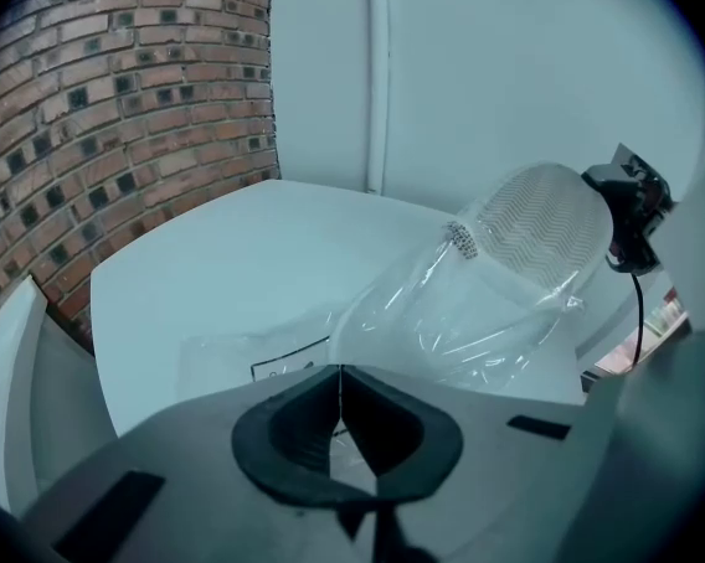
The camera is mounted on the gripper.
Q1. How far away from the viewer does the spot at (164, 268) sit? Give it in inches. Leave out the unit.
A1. 8.2

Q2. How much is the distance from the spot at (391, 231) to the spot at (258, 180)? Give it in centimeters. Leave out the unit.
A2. 55.4

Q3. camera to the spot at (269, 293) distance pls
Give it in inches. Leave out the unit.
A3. 7.6

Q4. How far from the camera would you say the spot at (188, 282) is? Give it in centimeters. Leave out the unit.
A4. 19.4

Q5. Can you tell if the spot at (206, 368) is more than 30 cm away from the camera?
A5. no

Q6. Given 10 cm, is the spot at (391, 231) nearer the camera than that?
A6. no

